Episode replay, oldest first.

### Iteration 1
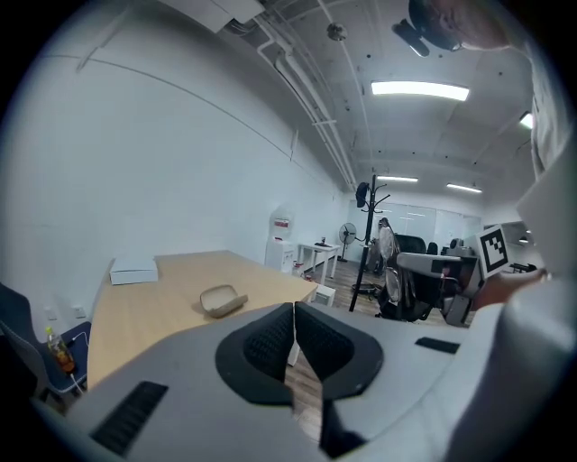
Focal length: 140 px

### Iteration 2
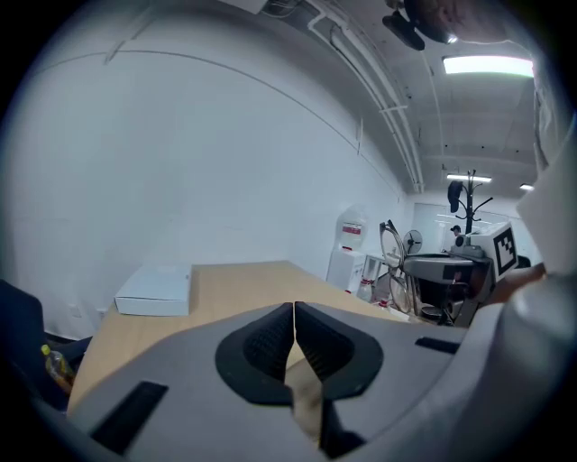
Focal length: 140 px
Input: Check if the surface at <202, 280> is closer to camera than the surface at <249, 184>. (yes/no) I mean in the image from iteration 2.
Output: Yes
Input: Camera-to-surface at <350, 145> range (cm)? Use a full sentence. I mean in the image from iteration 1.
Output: The camera sees the surface at <350, 145> at a depth of 317 cm.
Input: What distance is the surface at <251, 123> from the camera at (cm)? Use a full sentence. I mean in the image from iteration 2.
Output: Judging by eye, the surface at <251, 123> is 77 cm from the camera.
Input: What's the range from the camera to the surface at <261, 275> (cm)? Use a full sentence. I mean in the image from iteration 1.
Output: The surface at <261, 275> has a depth from the camera of 85 cm.
